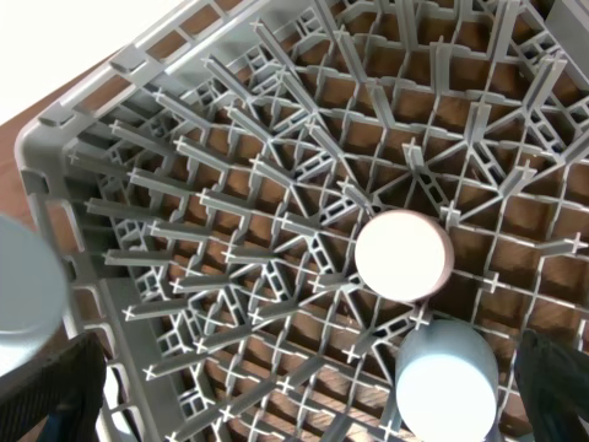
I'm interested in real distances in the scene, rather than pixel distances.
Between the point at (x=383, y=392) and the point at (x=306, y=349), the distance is 7.8 cm.
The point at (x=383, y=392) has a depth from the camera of 34.1 cm.
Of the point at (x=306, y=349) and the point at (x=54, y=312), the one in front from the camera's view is the point at (x=54, y=312).
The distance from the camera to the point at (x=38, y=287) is 25.0 cm.
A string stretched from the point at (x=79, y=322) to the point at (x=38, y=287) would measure 11.8 cm.
